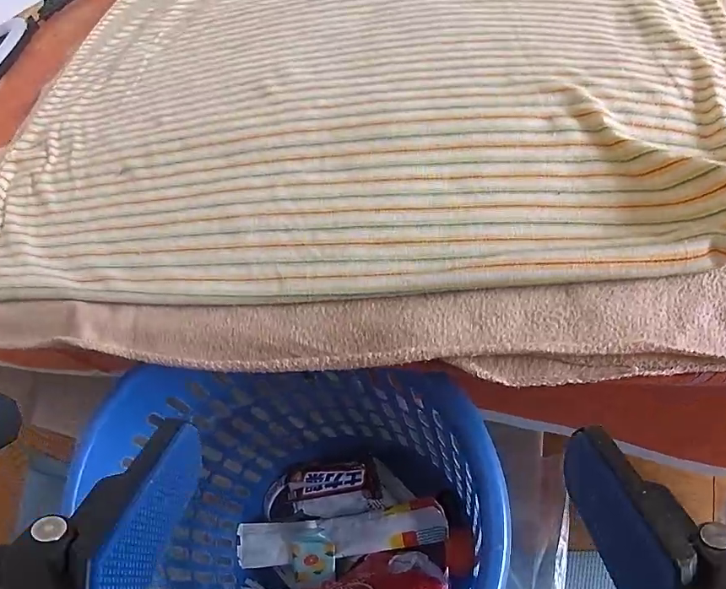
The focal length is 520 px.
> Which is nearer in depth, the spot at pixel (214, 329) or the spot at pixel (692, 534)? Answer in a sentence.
I'd say the spot at pixel (692, 534).
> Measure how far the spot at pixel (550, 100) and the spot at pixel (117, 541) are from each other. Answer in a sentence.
I get 25.7 centimetres.
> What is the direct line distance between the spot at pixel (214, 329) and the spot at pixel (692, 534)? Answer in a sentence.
The distance is about 20.3 centimetres.
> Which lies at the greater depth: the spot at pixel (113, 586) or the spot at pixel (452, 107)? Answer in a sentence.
The spot at pixel (452, 107) is deeper.
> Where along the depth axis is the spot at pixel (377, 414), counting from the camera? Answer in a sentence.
I'd say 38.0 centimetres.
